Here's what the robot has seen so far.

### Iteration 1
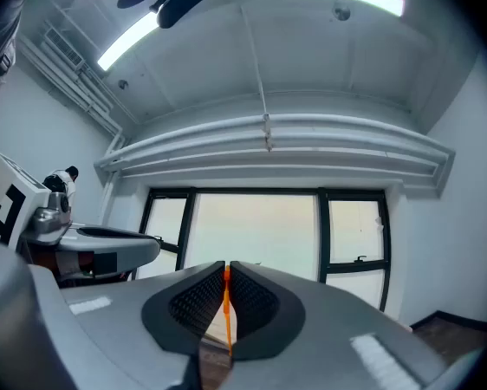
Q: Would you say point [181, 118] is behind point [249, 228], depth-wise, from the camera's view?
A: Yes

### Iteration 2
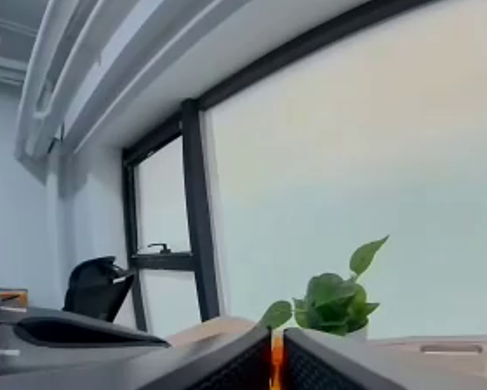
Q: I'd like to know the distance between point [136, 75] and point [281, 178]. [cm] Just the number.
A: 100
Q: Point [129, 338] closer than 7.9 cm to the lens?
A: No
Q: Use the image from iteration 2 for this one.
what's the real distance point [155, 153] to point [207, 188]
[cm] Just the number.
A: 59
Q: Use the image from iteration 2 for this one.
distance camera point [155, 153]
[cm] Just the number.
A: 174
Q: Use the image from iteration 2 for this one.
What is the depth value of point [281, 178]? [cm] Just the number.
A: 107
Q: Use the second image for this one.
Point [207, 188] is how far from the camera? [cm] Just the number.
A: 137
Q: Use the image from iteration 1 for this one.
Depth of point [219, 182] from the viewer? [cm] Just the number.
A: 152
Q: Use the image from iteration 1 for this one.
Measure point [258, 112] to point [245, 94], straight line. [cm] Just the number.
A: 52
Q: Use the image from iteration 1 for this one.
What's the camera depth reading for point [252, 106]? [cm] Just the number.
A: 159
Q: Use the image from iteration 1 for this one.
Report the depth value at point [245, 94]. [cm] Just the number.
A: 170
